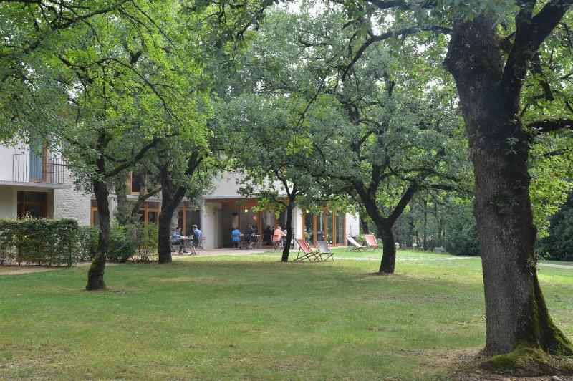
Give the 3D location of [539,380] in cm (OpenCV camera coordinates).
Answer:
(232, 174, 513)

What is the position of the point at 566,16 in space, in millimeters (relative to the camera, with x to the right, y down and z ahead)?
(4606, -2865, 9211)

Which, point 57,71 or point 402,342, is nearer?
point 402,342

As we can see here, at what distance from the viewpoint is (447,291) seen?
12.5 m

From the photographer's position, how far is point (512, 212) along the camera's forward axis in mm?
5637

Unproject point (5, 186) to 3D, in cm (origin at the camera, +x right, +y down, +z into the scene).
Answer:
(-1187, -17, 2367)

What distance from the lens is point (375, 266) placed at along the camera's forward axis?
67.1 feet

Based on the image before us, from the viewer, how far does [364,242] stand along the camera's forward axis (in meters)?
37.5

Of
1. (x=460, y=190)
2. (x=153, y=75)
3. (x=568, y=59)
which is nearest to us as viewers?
(x=568, y=59)

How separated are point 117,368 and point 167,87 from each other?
6758 millimetres

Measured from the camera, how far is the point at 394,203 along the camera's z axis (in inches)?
879

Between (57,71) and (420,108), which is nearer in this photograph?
(57,71)

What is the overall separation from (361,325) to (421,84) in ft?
22.4

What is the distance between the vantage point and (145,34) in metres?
10.9

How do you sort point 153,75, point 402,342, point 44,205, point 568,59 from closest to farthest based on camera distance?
point 402,342
point 568,59
point 153,75
point 44,205

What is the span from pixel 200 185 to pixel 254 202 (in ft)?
46.9

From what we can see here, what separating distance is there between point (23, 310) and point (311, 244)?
27743mm

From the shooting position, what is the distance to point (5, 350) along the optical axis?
628 cm

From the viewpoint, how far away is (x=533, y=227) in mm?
5734

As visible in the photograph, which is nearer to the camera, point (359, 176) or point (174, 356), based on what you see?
point (174, 356)

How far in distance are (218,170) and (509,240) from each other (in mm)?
20574

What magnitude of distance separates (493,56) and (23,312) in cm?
778

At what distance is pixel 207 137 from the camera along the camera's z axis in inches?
669
